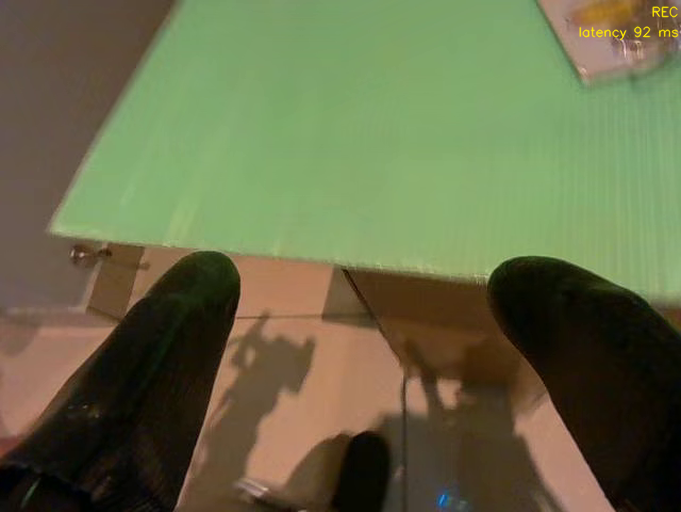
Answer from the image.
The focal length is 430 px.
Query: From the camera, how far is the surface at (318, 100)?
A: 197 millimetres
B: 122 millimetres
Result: A
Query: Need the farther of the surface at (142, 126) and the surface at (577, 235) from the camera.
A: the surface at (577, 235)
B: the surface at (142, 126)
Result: B
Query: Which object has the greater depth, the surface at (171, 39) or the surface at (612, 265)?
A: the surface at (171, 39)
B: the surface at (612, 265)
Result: A
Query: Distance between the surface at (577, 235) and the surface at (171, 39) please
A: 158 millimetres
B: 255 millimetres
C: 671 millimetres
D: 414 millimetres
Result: B
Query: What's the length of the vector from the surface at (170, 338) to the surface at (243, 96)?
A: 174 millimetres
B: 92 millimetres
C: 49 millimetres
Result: A
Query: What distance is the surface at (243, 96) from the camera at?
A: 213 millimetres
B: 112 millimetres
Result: A
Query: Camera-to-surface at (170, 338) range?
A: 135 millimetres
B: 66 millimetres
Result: B
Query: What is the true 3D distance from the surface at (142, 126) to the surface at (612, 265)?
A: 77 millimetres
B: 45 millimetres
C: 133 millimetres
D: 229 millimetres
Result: D
